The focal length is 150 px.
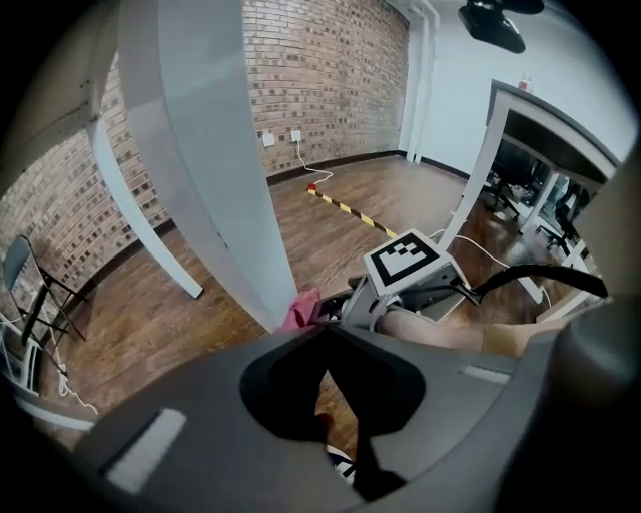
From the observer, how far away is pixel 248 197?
3.45 inches

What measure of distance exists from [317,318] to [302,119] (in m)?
1.51

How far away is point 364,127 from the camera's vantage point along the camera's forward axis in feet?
4.87

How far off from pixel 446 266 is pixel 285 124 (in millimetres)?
1442

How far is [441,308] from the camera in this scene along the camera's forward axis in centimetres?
12.6

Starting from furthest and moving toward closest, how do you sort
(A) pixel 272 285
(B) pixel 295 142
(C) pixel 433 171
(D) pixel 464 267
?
(C) pixel 433 171, (B) pixel 295 142, (D) pixel 464 267, (A) pixel 272 285

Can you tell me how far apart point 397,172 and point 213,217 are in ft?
6.24

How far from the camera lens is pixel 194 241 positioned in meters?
0.09

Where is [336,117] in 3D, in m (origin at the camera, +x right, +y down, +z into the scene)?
(0.123, -1.334, 1.212)

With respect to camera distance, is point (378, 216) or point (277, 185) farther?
point (277, 185)

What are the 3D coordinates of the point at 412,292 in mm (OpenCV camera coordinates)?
(72, 33, 111)

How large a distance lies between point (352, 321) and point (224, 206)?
0.381ft

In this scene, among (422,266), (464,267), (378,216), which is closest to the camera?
(422,266)

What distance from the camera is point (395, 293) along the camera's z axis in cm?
10.6

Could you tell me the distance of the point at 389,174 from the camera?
1.44 m

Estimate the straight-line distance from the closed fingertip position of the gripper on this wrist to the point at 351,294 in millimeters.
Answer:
51

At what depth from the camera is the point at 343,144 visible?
146.7 cm

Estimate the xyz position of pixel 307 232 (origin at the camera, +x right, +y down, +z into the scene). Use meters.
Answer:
(-0.082, -0.097, 0.783)

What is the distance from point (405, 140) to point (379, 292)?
291.6cm

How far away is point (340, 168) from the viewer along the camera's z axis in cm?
154.1

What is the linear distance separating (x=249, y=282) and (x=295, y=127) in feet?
4.77

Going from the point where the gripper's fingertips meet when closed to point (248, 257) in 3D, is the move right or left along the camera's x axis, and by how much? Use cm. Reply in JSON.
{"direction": "left", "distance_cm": 6.2}

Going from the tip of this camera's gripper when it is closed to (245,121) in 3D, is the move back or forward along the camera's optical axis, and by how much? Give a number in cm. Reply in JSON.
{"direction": "back", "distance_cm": 4.6}

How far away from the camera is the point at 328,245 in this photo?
711 mm

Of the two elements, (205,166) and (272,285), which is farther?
(272,285)

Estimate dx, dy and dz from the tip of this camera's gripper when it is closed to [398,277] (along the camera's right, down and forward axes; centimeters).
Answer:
(5.2, -3.3, 0.3)
